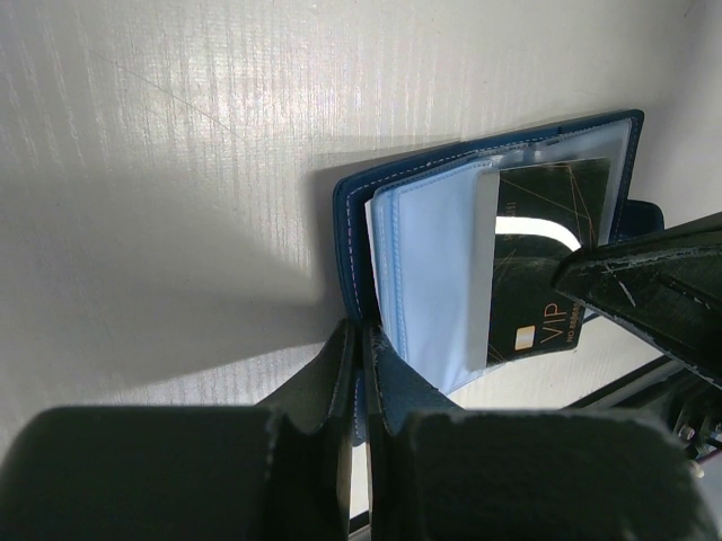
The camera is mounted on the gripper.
1. Estimate the distance between the camera and the surface at (318, 142). I need it in centimetres. Roughly is fine. Write numbers in words.
Twelve centimetres.
2. How far away does the surface at (619, 206) sit from the point where this was shot in centimetres? Roughly is fine. Write numbers in words.
Nineteen centimetres.
3. Find the difference in distance from the camera, the surface at (570, 176) versus the surface at (298, 275). I need it in centimetres. Roughly is fine. Write numbers in words.
Three centimetres.
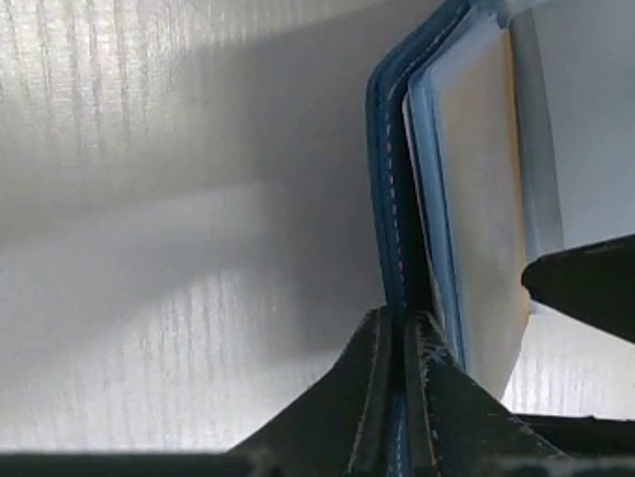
4. Estimate the distance between the camera and the surface at (624, 189). I need it in centimetres. Roughly is fine. Write numbers in words.
Twenty-two centimetres.
5. How far away does the surface at (95, 218) sit from the point where this was shot in centimetres? Roughly is fine. Write numbers in words.
Fifteen centimetres.
6. Find the difference in distance from the camera, the surface at (607, 164) versus the surface at (369, 321). I need it in centimetres. Roughly is fine. Write numbers in words.
Eight centimetres.
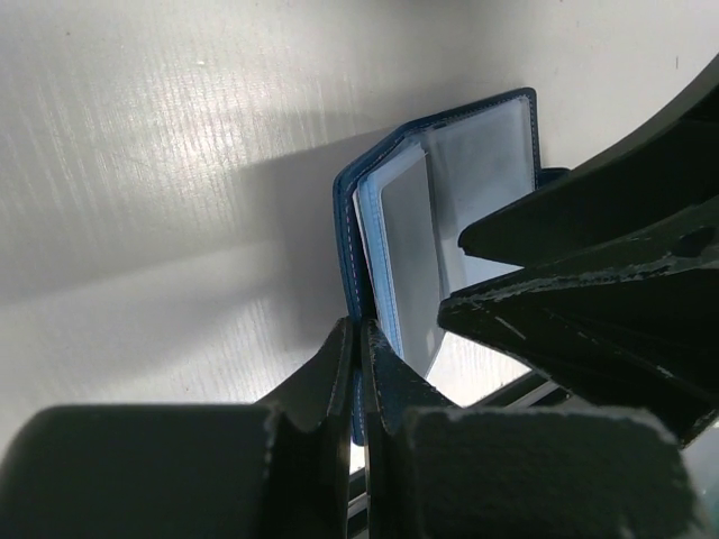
7. Estimate the distance between the camera and the surface at (436, 162). I need it in centimetres. Roughly is fine. Write numbers in words.
Eighteen centimetres.
8. How far away does the surface at (597, 46) sit from the point where this was shot in centimetres? Roughly is fine. Write numbers in words.
Twenty-two centimetres.
9. Find the difference in distance from the camera, the surface at (683, 87) versus the surface at (208, 29). I need it in centimetres. Roughly is fine. Write numbers in words.
Fourteen centimetres.
